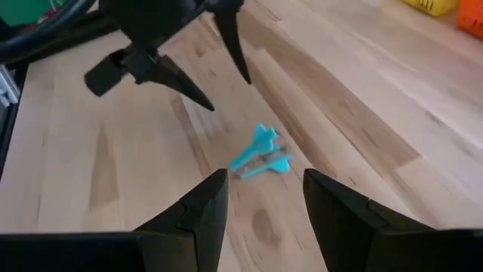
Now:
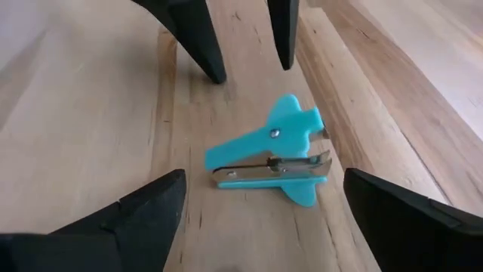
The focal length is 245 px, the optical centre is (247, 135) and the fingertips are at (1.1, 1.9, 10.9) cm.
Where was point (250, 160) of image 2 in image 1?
[251, 160]
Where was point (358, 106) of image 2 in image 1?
[301, 109]
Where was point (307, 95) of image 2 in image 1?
[270, 112]
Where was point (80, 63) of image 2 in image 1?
[137, 136]
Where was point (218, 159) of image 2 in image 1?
[238, 164]
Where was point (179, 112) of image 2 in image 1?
[206, 149]
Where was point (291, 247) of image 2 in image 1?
[284, 193]
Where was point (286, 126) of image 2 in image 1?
[261, 140]
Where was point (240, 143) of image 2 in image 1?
[245, 154]
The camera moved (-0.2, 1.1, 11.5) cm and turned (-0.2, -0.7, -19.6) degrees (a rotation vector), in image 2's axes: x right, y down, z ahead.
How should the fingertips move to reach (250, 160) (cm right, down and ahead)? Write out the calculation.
In image 1: (251, 160)
Lens distortion: small
With the camera's turn undone = (251, 160) rotated by (0.2, 0.7, 19.6) degrees = (245, 160)
Disparity in x = 245 - 250 = -5 px, too small to triangulate
Depth: about 10.5 cm
Right of the camera = (x - centre x) * depth / focal length = (250 - 247) * 10.5 / 245 = 0.1 cm
Down from the camera = (y - centre y) * depth / focal length = (160 - 135) * 10.5 / 245 = 1.1 cm
Offset = (right, down, depth) - fingertips = (0.1, 1.1, 10.5) - (1.1, 1.9, 10.9) = (-1.0, -0.8, -0.4) cm
Is that point where the fingertips would close? yes
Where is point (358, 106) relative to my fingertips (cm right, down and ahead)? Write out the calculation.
In image 1: (301, 109)
Lens distortion: small
With the camera's turn undone = (301, 109) rotated by (0.2, 0.7, 19.6) degrees = (310, 128)
Disparity in x = 310 - 358 = -48 px
Pixels from centre = 310 - 247 = 63 px
Depth = (focal length * move right - pixels from centre * move ahead) / disparity = (245 * (-0.2) - 63 * 11.5) / (-48) = (-49 - 724.5) / (-48) = -773.5 / (-48) = 16.1 cm
Right of the camera = (x - centre x) * depth / focal length = (358 - 247) * 16.1 / 245 = 7.3 cm
Down from the camera = (y - centre y) * depth / focal length = (106 - 135) * 16.1 / 245 = -1.9 cm
Offset = (right, down, depth) - fingertips = (7.3, -1.9, 16.1) - (1.1, 1.9, 10.9) = (6.2, -3.8, 5.2) cm
Is that point where the fingertips would close? no
